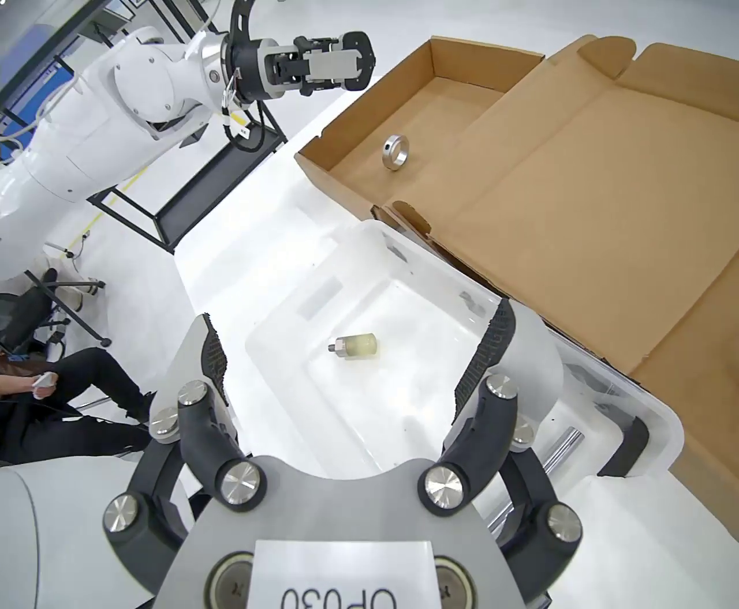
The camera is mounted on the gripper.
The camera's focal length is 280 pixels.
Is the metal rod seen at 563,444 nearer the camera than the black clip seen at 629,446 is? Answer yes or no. No
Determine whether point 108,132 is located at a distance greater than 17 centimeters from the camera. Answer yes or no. Yes
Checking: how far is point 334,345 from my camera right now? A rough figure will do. Estimated at 35 centimeters.
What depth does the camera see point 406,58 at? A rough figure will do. I'd say 46 centimeters.
